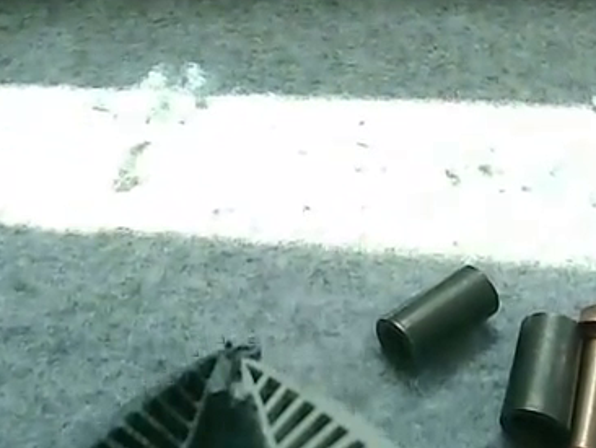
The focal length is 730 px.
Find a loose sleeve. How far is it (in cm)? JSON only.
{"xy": [438, 316], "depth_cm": 21.3}
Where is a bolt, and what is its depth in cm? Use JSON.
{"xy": [590, 424], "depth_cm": 19.7}
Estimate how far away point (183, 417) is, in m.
0.109
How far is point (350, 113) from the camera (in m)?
0.294
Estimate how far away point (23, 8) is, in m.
0.343
